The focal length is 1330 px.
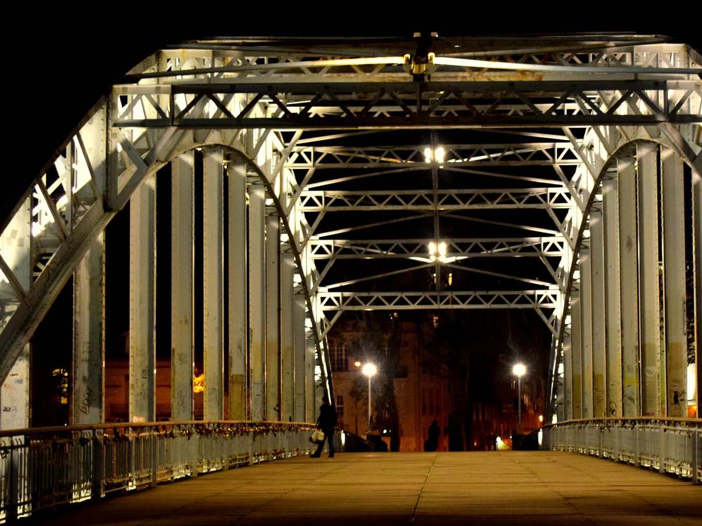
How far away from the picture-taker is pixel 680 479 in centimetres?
1781

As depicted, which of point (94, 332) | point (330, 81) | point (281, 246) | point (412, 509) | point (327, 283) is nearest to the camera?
point (412, 509)

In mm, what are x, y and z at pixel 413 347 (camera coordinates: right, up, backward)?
(3733, -5010, -79160)

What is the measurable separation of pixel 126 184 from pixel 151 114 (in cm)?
189

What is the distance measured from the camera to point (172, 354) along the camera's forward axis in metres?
22.0

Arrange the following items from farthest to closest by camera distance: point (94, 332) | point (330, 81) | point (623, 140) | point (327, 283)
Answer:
point (327, 283) > point (623, 140) > point (330, 81) > point (94, 332)

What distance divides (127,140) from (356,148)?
14.5 m

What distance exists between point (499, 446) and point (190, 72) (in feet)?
146

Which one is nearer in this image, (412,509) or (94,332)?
(412,509)

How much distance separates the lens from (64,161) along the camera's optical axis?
55.2 ft

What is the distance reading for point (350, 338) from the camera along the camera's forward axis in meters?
75.1

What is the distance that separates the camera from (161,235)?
54638 mm

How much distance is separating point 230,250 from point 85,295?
1019 cm

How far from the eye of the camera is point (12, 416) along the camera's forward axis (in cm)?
1623

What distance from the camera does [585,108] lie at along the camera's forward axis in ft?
63.7

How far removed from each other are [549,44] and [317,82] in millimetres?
3538

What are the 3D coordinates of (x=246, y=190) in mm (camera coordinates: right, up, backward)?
(-2416, 1687, -31057)

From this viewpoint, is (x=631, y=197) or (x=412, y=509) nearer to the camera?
(x=412, y=509)

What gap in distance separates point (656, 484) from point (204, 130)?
28.9ft

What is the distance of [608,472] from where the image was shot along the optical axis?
20067 mm

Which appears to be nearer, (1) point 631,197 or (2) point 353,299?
(1) point 631,197

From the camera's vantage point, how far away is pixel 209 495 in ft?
51.9

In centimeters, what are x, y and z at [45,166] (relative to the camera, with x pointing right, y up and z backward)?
(-284, 90, -1260)
